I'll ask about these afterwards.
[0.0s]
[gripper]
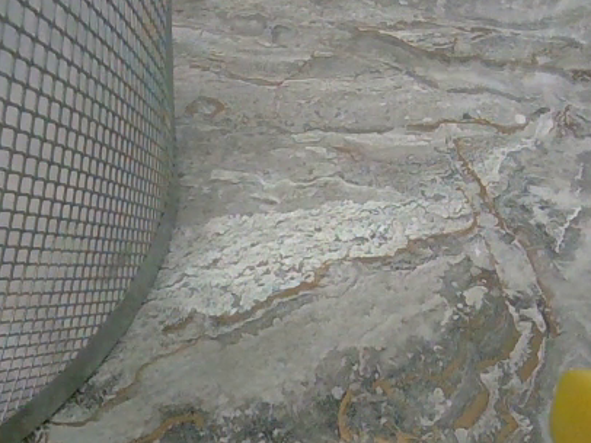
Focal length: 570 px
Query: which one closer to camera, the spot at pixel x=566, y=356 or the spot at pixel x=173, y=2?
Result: the spot at pixel x=566, y=356
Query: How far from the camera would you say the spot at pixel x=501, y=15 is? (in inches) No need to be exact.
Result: 11 inches
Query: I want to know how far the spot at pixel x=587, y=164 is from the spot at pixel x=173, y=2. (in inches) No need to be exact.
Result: 7 inches
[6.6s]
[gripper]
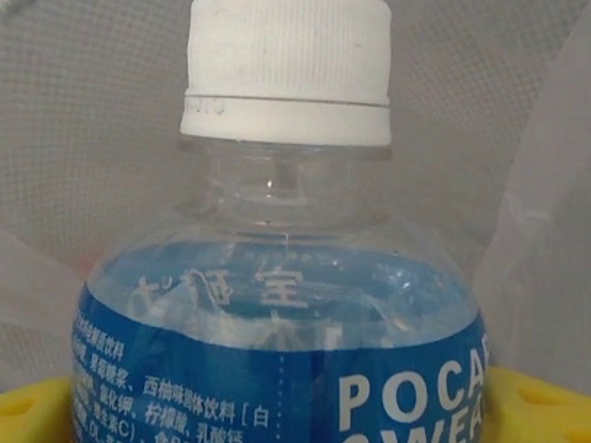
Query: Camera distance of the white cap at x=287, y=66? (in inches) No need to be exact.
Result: 3 inches
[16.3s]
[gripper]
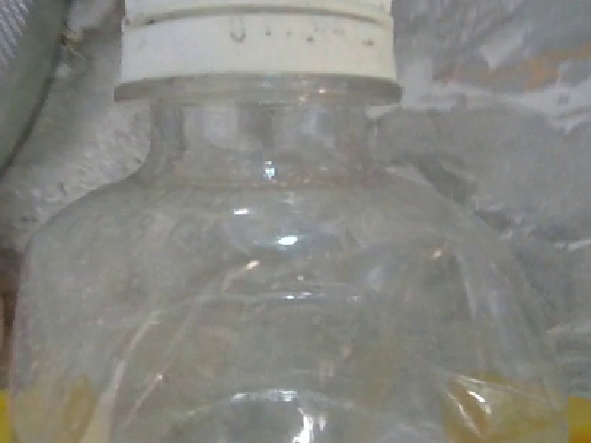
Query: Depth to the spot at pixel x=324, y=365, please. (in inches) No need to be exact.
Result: 3 inches
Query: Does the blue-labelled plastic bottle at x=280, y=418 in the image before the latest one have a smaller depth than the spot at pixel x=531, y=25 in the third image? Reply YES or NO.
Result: YES
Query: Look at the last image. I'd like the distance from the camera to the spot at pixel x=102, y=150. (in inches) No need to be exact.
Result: 7 inches
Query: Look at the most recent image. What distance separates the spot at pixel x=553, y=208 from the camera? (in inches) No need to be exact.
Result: 5 inches
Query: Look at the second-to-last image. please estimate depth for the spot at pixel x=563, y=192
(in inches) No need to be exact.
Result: 8 inches
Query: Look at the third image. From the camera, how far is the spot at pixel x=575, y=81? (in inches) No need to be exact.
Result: 5 inches
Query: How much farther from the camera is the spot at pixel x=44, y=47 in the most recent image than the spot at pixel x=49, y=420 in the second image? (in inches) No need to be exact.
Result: 4 inches
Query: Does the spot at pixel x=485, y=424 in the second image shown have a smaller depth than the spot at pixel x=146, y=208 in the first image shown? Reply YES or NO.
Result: YES
